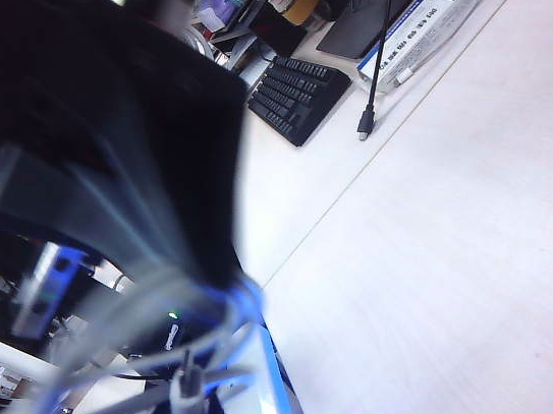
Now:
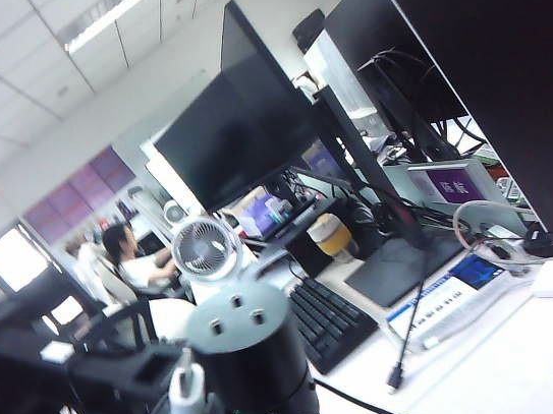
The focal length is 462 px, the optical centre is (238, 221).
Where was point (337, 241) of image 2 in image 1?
[304, 4]
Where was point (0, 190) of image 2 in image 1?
out of view
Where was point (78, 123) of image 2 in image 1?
out of view
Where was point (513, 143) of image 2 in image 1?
out of view
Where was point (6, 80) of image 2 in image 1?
out of view
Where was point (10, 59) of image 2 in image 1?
out of view
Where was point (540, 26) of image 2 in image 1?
out of view
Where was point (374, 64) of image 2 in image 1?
out of view
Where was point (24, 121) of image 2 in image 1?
out of view
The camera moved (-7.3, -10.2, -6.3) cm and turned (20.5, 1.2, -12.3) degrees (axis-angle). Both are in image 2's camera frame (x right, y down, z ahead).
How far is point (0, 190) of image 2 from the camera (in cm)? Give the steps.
Match in image 1: out of view, so can't triangulate
Depth by eye ≈ 492.2 cm
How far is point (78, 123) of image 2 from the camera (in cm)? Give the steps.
Match in image 1: out of view, so can't triangulate
Depth by eye ≈ 503.5 cm
